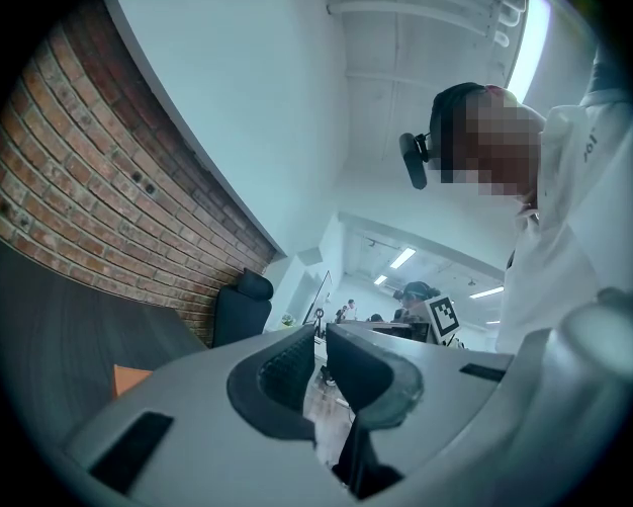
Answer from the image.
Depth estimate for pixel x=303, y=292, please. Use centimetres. Around 227.4 cm.
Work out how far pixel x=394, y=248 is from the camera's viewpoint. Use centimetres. 337.0 cm.
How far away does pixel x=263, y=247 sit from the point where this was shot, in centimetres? I'd say 119.6 cm.
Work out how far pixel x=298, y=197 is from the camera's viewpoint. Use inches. That's 46.2 in.
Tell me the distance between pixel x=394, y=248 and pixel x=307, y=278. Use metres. It's about 2.334 m.
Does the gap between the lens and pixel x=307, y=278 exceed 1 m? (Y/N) Y
